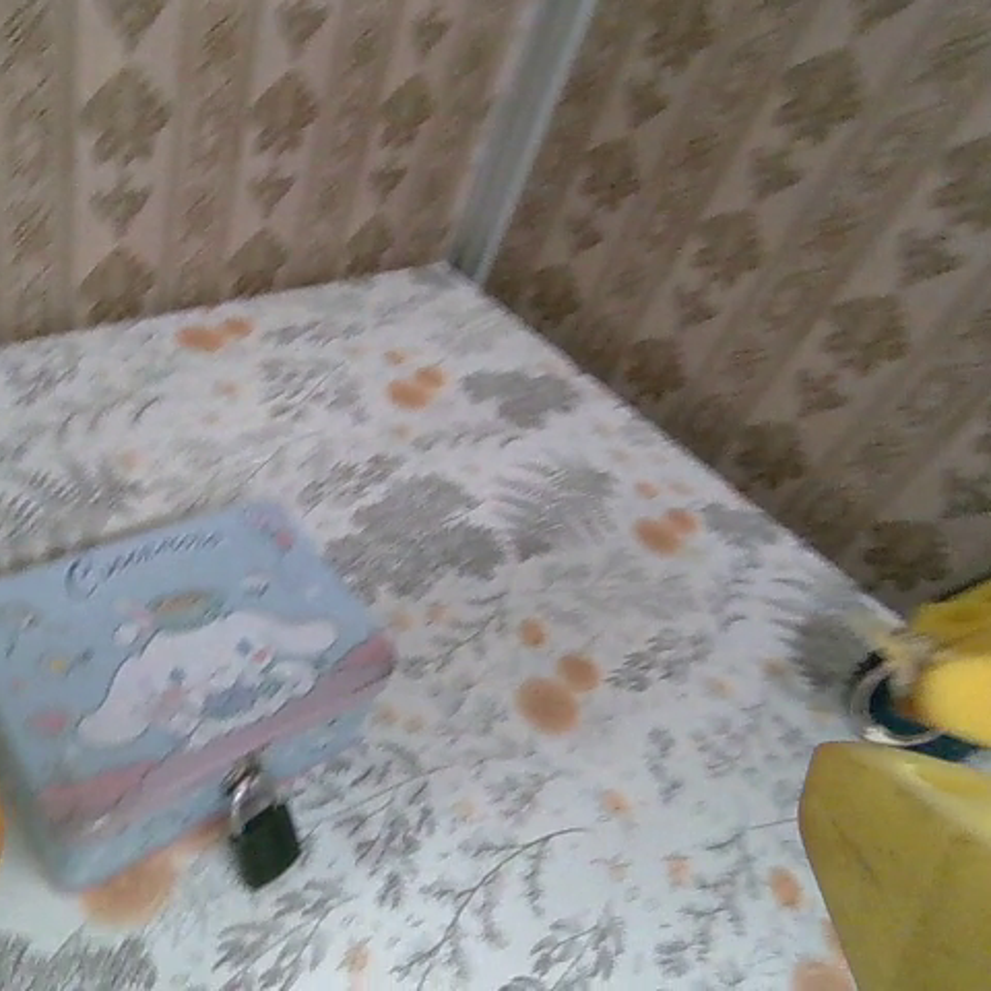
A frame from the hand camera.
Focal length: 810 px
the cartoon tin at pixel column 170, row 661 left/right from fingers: left by 10 cm
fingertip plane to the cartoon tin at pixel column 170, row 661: 23 cm
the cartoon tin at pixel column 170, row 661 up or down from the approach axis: down
